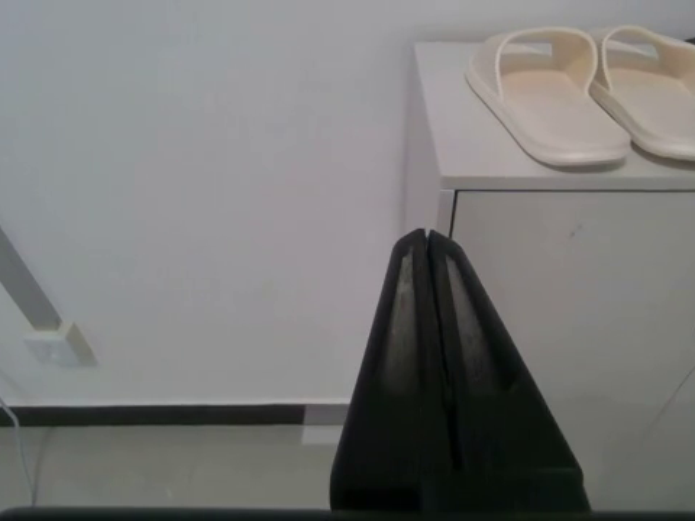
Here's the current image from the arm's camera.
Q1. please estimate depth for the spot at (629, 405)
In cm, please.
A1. Close to 38.9 centimetres.

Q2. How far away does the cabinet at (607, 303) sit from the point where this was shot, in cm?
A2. It's about 30.4 centimetres away.

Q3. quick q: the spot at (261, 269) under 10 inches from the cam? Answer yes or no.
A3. No

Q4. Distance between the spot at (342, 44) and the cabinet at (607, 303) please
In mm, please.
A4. I'd say 323 millimetres.

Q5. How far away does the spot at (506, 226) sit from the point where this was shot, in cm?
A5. Approximately 26.1 centimetres.

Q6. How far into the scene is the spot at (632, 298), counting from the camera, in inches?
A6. Roughly 11.9 inches from the viewpoint.

